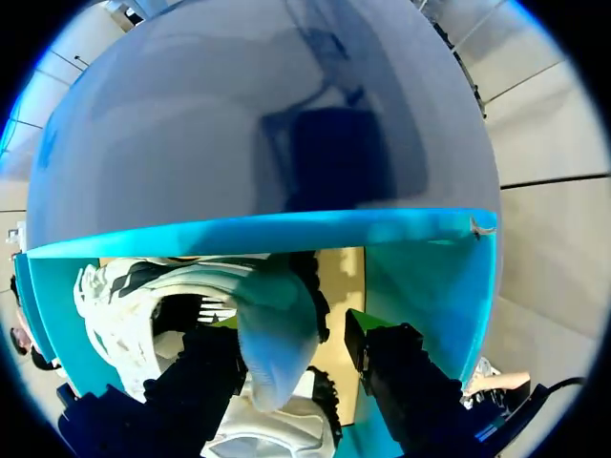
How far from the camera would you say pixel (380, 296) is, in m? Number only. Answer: 0.143
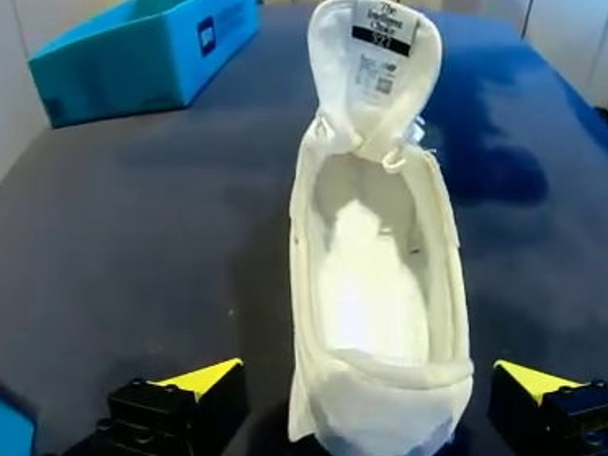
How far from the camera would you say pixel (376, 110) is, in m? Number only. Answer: 0.192
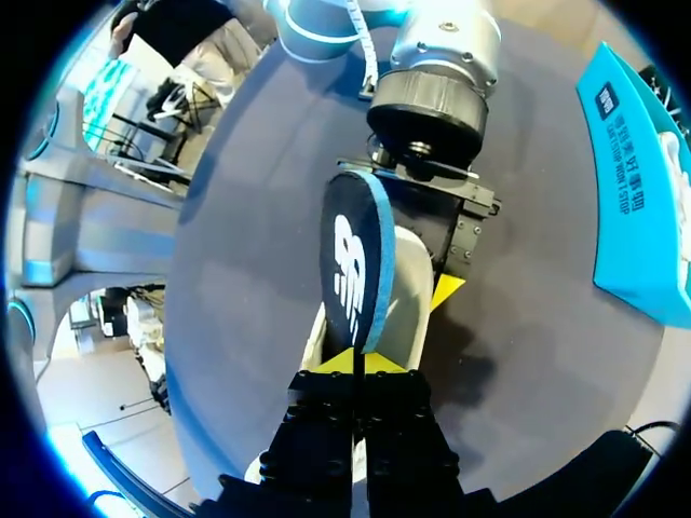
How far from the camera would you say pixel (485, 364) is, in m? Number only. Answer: 0.196
